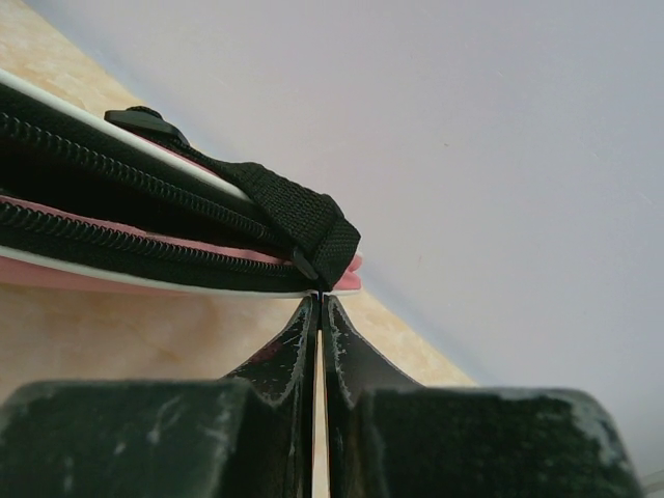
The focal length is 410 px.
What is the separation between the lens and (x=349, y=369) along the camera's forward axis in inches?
3.30

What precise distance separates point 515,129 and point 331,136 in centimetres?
16.7

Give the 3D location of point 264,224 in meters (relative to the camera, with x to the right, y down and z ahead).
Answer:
(-0.020, -0.008, 0.120)

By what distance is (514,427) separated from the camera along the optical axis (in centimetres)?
3.2

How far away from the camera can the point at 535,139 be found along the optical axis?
0.340 m

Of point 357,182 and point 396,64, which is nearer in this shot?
point 396,64

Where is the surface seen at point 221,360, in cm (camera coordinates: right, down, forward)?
(-7.8, 7.6, 28.6)

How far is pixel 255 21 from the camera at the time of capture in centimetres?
37.8

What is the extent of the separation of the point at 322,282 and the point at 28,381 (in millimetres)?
186

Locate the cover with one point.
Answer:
(62, 272)

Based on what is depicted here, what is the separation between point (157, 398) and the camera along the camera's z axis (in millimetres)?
33

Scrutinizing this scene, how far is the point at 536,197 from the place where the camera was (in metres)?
0.358

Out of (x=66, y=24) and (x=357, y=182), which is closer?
(x=357, y=182)

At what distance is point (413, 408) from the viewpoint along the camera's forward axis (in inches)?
1.30

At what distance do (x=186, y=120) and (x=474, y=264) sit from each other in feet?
1.131

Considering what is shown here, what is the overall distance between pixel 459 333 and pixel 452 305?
0.117 ft

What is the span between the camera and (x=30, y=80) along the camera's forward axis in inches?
14.27

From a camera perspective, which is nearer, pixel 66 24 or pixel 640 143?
pixel 640 143
